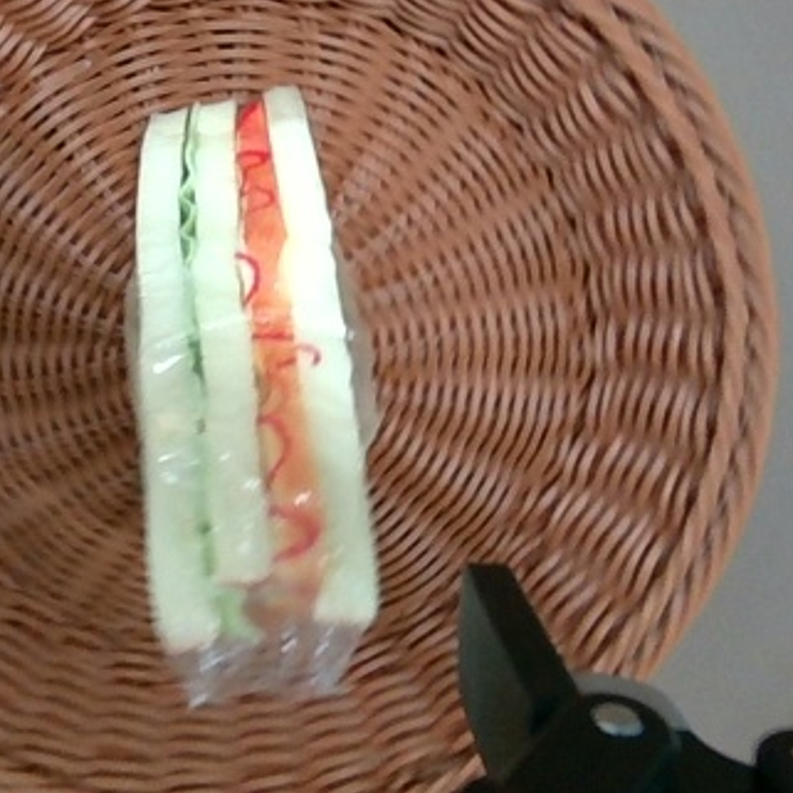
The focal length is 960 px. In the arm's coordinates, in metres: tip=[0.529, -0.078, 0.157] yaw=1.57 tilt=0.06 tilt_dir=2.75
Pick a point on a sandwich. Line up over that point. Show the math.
Sandwich: pixel (250, 381)
Where the gripper would land: (194, 490)
Gap right in the image ≈ 0.012 m
Gap up in the image ≈ 0.020 m
Image right, in the arm's axes = (cos(yaw), sin(yaw)) = (cos(1.57), sin(1.57)) = (0.001, 1.000)
Image up, in the arm's axes = (-sin(yaw), cos(yaw)) = (-1.000, 0.001)
Move = gap right × image right + gap up × image up = 0.012 × (0.001, 1.000) + 0.020 × (-1.000, 0.001) = (-0.020, 0.012) m
Target = tip + move = (0.529, -0.078) + (-0.020, 0.012) = (0.509, -0.066) m
Length of the move = √((-0.020)² + 0.012²) = 0.023 m
Lined up to begin with (within 0.02 m)? 0.023 ≥ 0.02, so no
